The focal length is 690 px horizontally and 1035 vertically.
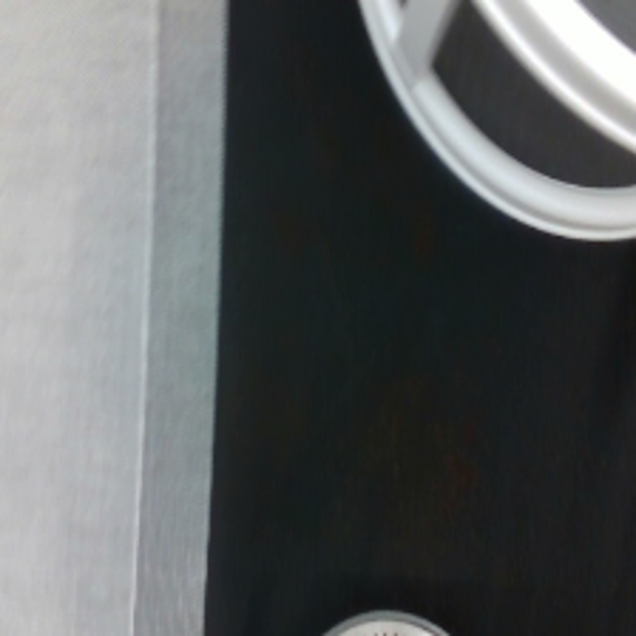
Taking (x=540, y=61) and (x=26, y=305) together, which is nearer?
(x=540, y=61)

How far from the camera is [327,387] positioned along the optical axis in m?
0.426

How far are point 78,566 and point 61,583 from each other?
1.2 centimetres

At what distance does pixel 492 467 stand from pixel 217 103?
225 mm

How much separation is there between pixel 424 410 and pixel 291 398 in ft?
0.270

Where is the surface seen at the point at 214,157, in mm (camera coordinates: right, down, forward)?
(-70, -66, 426)

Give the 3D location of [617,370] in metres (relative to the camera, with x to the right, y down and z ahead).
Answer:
(0.178, 0.021, 0.433)

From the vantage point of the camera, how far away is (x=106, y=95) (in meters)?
0.425

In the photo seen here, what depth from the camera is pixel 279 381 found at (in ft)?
1.395

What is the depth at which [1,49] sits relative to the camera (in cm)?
42.3

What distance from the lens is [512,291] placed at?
0.432 meters

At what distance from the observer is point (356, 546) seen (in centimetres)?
42.5

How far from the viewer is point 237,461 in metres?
0.423

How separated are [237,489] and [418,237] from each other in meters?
0.152

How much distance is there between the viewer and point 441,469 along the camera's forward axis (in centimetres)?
42.8

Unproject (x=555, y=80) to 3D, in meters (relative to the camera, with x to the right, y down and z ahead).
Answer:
(0.085, -0.060, 0.265)

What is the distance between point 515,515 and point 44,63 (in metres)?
0.339

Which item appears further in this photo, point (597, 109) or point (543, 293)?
point (543, 293)

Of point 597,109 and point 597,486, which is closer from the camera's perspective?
point 597,109

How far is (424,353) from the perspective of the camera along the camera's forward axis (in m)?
0.429

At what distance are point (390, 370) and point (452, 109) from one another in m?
0.110
